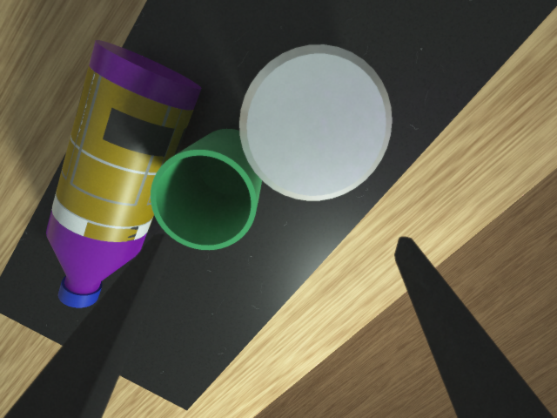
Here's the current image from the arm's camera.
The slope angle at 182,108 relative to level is 66°.
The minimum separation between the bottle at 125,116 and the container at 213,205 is 0.3 inches.
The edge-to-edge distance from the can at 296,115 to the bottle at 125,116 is 1.4 inches.
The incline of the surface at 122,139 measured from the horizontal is 13°.
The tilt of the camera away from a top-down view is 20°.
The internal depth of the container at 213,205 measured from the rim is 3.7 inches.
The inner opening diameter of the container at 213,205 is 2.1 inches.
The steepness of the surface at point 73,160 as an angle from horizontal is 34°.
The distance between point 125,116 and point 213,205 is 3.4 inches.
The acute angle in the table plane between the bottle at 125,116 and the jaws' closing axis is 65°.
